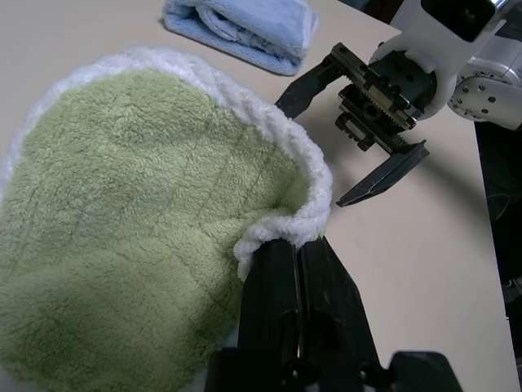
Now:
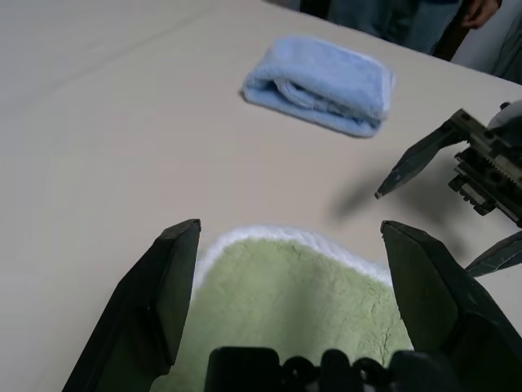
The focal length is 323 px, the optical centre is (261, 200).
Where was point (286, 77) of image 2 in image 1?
[207, 3]
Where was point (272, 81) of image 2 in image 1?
[193, 8]
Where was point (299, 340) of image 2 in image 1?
hidden
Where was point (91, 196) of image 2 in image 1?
out of view
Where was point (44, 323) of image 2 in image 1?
out of view
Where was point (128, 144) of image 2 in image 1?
[24, 59]
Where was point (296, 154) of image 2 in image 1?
hidden
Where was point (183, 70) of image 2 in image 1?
out of view
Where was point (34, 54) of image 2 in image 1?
out of view
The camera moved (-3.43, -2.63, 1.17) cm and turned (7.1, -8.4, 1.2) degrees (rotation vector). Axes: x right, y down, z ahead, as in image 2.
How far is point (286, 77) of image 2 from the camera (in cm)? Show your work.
Match in image 1: (207, 3)
Lens distortion: small
Corrected for the turn = (207, 3) rotated by (-7.1, 8.4, -1.2) degrees = (253, 57)
Disparity in x = 253 - 286 = -33 px
Pixels from centre = 253 - 261 = -8 px
Depth = (focal length * move right - pixels from centre * move ahead) / disparity = (323 * (-3.43) - (-8) * 1.17) / (-33) = (-1107.89 - (-9.36)) / (-33) = -1098.53 / (-33) = 33.3 cm
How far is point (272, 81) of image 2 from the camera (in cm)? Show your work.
Match in image 1: (193, 8)
Lens distortion: small
Corrected for the turn = (193, 8) rotated by (-7.1, 8.4, -1.2) degrees = (241, 63)
Disparity in x = 241 - 272 = -31 px
Pixels from centre = 241 - 261 = -20 px
Depth = (focal length * move right - pixels from centre * move ahead) / disparity = (323 * (-3.43) - (-20) * 1.17) / (-31) = (-1107.89 - (-23.4)) / (-31) = -1084.49 / (-31) = 35.0 cm
